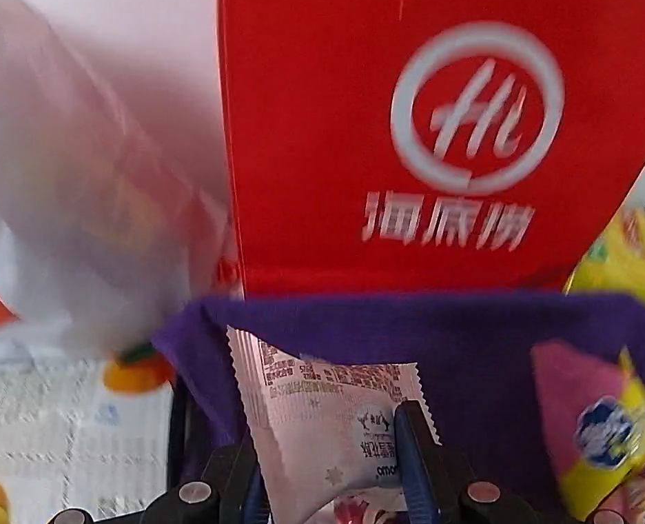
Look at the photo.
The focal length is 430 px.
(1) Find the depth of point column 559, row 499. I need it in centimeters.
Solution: 18.9 centimeters.
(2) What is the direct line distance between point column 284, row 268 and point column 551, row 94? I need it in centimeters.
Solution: 16.6 centimeters.
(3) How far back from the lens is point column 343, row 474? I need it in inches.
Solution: 3.5 inches.
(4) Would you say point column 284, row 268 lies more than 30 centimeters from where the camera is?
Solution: No.
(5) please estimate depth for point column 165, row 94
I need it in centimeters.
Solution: 26.2 centimeters.
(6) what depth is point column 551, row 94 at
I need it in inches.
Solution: 6.4 inches.
